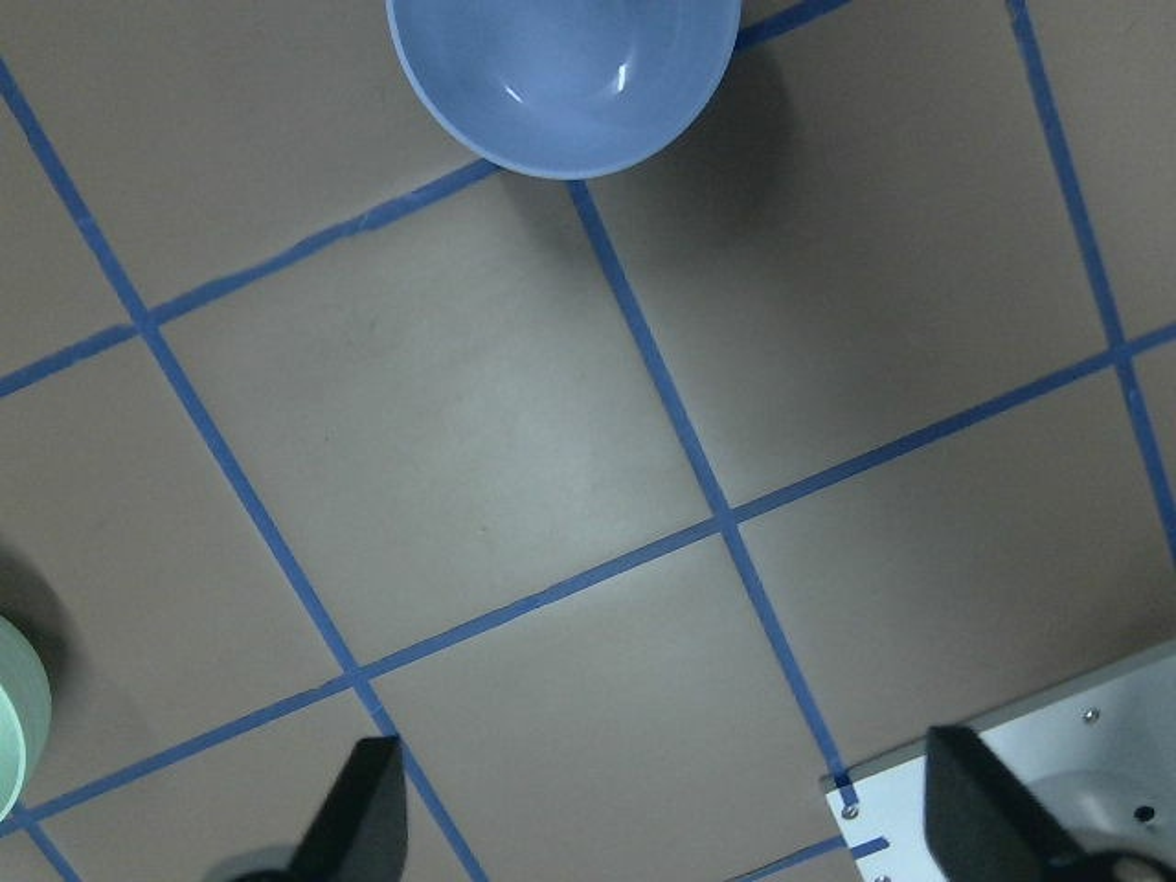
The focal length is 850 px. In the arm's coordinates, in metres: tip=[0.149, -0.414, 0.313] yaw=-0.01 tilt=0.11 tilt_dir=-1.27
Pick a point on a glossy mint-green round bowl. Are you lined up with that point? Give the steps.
Glossy mint-green round bowl: pixel (22, 671)
Going straight down, the gripper lands at: (598, 419)
Error right in the picture ~ -0.312 m
Error up in the picture ~ -0.121 m
Picture right, in the arm's axes = (cos(yaw), sin(yaw)) = (cos(-0.01), sin(-0.01)) = (1.000, -0.010)
Picture up, in the arm's axes = (-sin(yaw), cos(yaw)) = (0.010, 1.000)
Move = error right * picture right + error up * picture up = -0.312 * (1.000, -0.010) + (-0.121) * (0.010, 1.000) = (-0.313, -0.118) m
Target = tip + move = (0.149, -0.414) + (-0.313, -0.118) = (-0.164, -0.532) m
Distance to move = sqrt((-0.313)**2 + (-0.118)**2) = 0.335 m
Lined up (within 0.02 m)? 0.335 >= 0.02, so no
